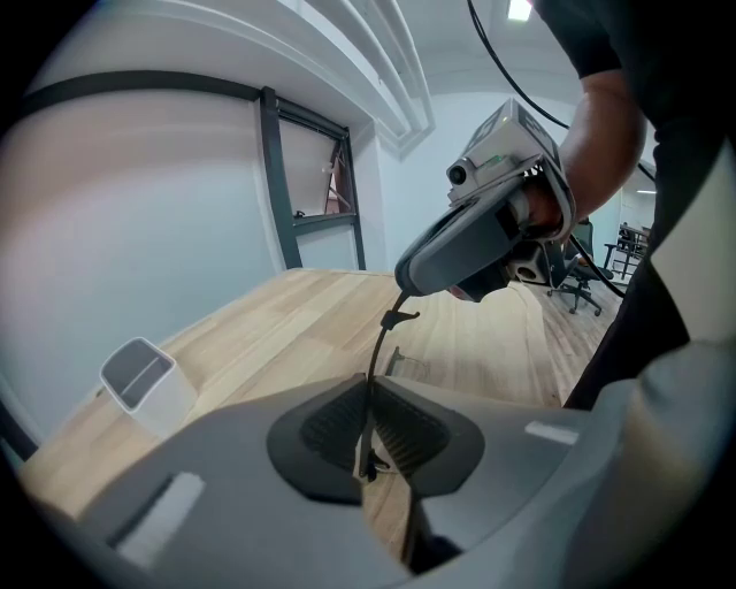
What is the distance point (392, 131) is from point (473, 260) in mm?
2620

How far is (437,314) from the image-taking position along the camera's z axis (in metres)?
0.294

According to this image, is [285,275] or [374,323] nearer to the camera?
[374,323]

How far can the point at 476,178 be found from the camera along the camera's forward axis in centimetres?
11.8

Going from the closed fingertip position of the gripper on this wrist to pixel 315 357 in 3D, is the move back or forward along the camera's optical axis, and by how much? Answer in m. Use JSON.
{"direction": "forward", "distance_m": 0.122}

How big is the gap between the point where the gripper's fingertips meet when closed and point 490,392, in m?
0.142

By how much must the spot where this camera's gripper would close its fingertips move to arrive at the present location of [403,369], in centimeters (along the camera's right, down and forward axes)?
(3.6, 4.2, 8.8)

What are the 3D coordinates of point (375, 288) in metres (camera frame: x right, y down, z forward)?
(0.021, -0.008, 0.426)

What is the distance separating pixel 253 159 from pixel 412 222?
6.849 feet

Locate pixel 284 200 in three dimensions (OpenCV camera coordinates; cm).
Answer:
(-48.5, -53.5, 89.9)

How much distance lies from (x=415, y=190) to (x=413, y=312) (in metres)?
2.405

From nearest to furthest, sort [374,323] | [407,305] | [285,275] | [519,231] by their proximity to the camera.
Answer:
[519,231], [374,323], [407,305], [285,275]

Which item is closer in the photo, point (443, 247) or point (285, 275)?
point (443, 247)

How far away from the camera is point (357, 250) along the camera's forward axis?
1.832 m

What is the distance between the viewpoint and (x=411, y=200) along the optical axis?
222.8 centimetres

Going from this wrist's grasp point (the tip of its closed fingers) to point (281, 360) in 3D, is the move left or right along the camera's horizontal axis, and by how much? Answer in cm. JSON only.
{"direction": "left", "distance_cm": 13.3}

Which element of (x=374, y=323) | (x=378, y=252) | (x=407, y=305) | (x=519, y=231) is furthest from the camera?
(x=378, y=252)

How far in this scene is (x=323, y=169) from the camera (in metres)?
1.403

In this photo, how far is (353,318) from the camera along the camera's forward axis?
315mm

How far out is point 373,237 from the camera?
1.711 metres

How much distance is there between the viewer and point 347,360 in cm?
22.2

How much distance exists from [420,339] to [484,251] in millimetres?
182

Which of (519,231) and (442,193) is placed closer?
(519,231)

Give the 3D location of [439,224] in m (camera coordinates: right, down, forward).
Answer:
(0.063, -0.058, 0.138)

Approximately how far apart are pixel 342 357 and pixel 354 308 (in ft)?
0.427

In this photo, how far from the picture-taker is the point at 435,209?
2.160 m

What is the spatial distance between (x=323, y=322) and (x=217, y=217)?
83.4cm
